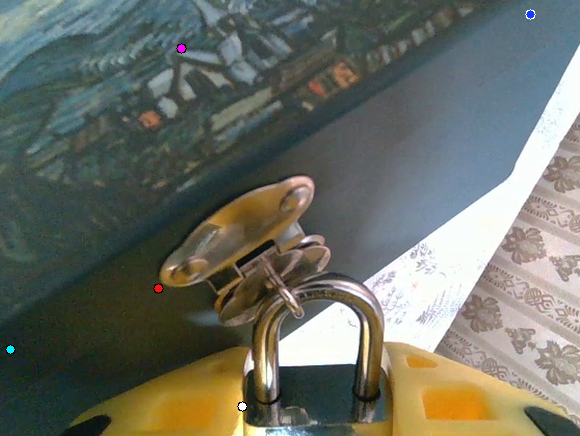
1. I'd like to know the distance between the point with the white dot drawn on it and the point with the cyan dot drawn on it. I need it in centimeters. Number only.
3.8
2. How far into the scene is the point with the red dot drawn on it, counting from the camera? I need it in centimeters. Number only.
6.4
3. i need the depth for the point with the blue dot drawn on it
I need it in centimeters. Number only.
6.7
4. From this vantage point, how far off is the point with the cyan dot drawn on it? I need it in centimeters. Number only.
5.6
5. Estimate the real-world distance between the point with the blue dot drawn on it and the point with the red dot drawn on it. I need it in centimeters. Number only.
7.7
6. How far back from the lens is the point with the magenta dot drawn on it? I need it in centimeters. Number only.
6.2
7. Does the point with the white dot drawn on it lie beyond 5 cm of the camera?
Yes.
